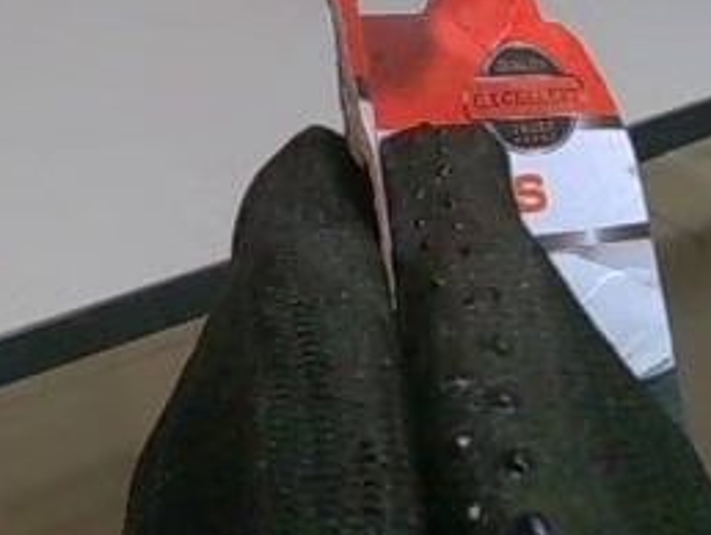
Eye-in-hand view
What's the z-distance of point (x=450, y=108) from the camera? Roughly 0.110 m.
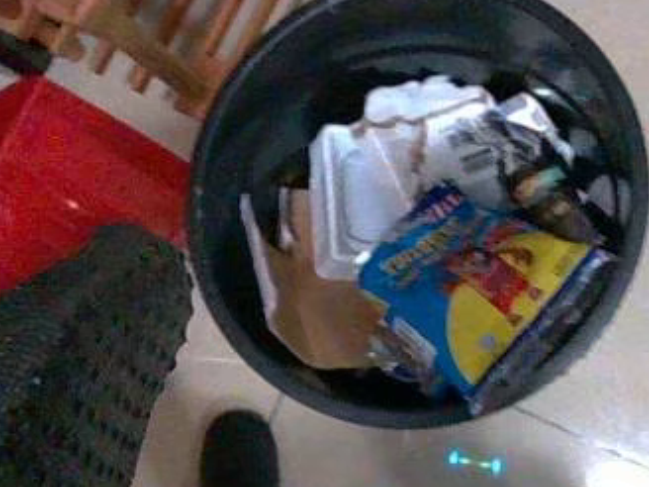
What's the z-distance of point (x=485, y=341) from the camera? Roughly 0.435 m.
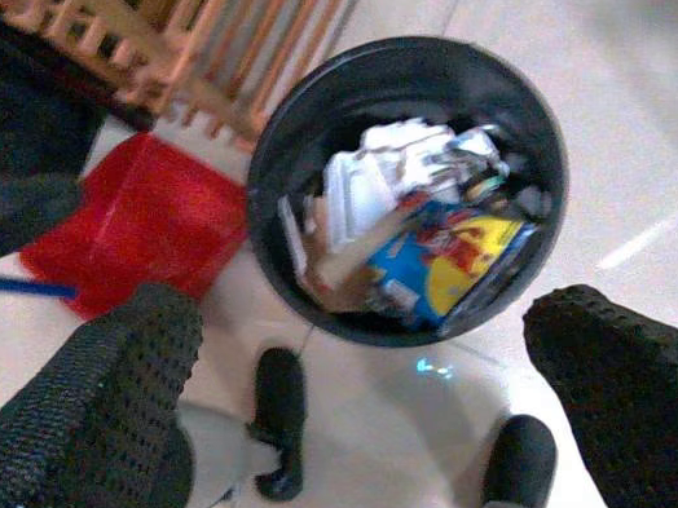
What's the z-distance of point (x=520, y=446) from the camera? Roughly 0.588 m.
